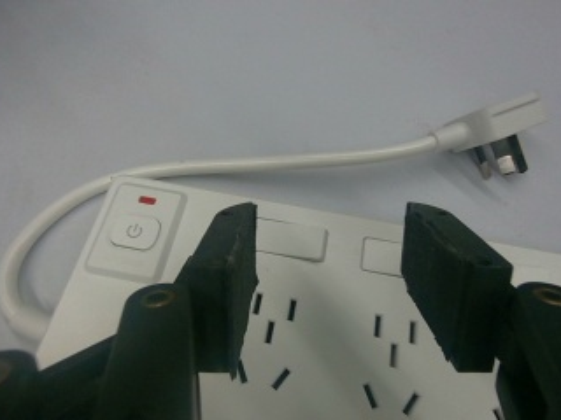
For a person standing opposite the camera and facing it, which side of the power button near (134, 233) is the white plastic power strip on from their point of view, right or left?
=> left
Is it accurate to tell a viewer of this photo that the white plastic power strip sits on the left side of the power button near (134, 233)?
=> no
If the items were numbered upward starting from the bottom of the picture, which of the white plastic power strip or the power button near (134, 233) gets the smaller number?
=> the white plastic power strip
